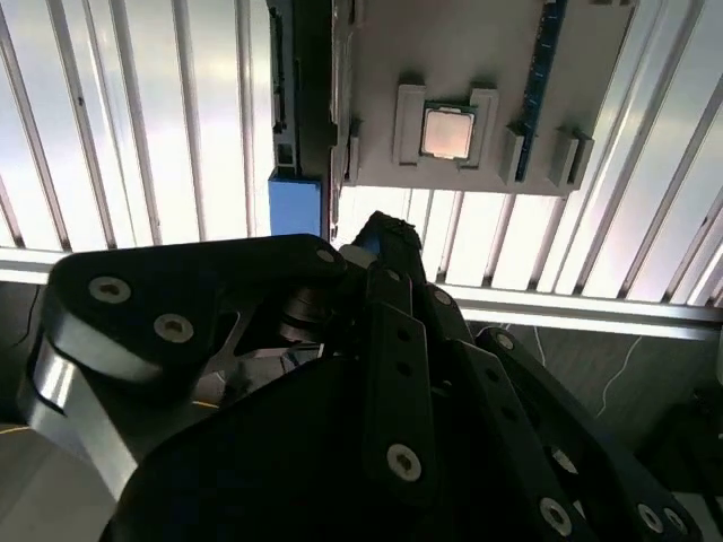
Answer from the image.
- Need depth of the spot at pixel x=24, y=55 from the camera.
- Roughly 29.9 cm
- What depth does the camera see the spot at pixel x=185, y=267 at?
- Roughly 8.6 cm
- Work out how far the spot at pixel x=548, y=479 is from the camera's viewpoint.
- Roughly 7.3 cm
- Which is nearer to the camera, would you say: the spot at pixel x=697, y=338 or the spot at pixel x=177, y=505?
- The spot at pixel x=177, y=505
